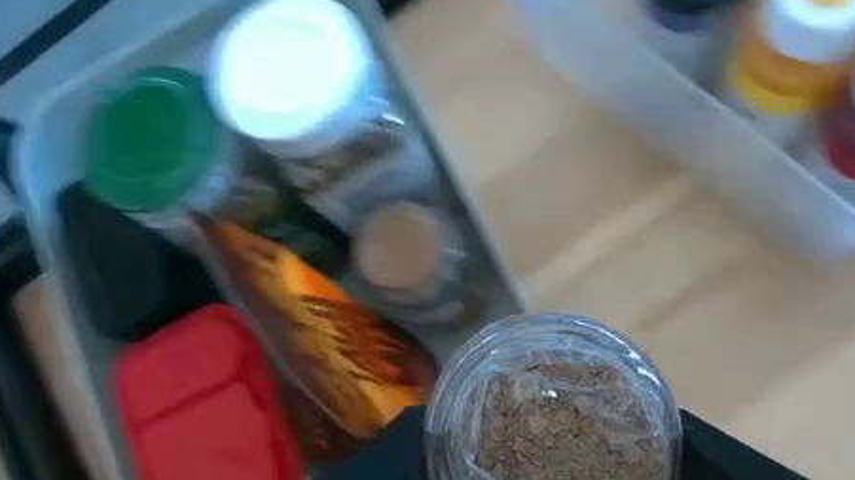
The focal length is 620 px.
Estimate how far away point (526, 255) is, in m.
0.26
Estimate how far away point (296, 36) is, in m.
0.17
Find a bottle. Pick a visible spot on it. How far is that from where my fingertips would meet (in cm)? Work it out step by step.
Where the fingertips would meet: pixel (542, 436), depth ≈ 11.0 cm
Bottle: pixel (814, 18), depth ≈ 15.8 cm
Forward = object depth - fingertip depth = 15.8 - 11.0 = 4.8 cm
Right of the fingertips ≈ 7.6 cm
Down from the fingertips ≈ -10.0 cm
Distance = √(forward² + right² + down²) = √(4.8² + 7.6² + (-10.0)²) = 13.4 cm
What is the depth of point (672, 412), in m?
0.09
